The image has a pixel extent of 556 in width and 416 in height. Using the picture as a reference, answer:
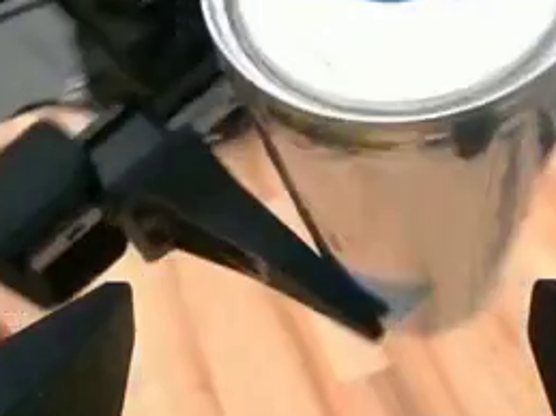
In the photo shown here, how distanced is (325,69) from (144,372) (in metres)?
0.528

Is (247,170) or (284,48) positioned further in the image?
(247,170)

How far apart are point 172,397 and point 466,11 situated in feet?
1.696

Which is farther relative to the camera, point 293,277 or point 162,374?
point 162,374

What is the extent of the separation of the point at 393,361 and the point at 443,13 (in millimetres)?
477

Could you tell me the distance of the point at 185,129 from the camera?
0.184 meters

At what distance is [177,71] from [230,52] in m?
0.108

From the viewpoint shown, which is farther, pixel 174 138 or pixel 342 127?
pixel 174 138

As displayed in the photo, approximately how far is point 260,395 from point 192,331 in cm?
8.9

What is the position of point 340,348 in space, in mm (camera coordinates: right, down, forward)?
(49, 112, 558)

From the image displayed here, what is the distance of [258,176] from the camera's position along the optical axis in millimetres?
692

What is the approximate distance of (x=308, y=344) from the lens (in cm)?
56.7

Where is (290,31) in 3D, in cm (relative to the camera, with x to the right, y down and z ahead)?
(0.2, -2.5, 9.8)

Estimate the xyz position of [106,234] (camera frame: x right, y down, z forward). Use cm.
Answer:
(-5.5, 0.8, 22.3)

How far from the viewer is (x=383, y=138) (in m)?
0.094

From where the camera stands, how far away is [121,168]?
18.1 centimetres

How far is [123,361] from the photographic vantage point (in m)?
0.102

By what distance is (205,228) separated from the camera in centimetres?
18.4

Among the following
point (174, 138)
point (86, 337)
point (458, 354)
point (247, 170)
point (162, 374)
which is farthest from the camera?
point (247, 170)

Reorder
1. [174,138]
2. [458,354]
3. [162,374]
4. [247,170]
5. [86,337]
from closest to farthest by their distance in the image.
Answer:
1. [86,337]
2. [174,138]
3. [458,354]
4. [162,374]
5. [247,170]

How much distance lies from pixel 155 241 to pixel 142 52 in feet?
0.182

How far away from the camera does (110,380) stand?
95mm

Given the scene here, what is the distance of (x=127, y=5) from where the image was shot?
7.23 inches
